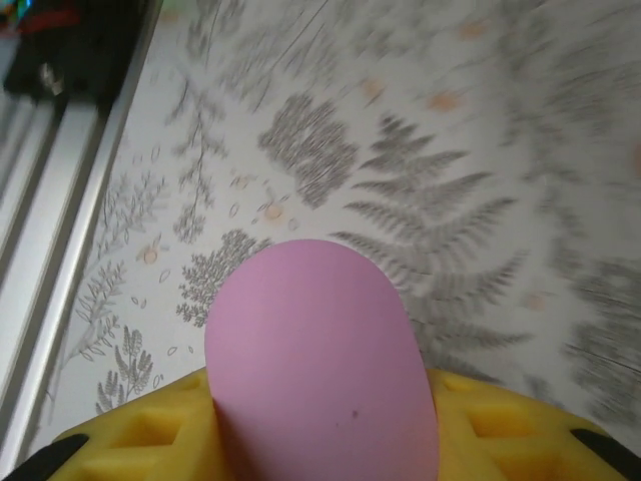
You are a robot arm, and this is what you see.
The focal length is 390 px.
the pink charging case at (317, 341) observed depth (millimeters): 72
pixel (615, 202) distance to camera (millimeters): 211
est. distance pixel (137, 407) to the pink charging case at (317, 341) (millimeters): 36
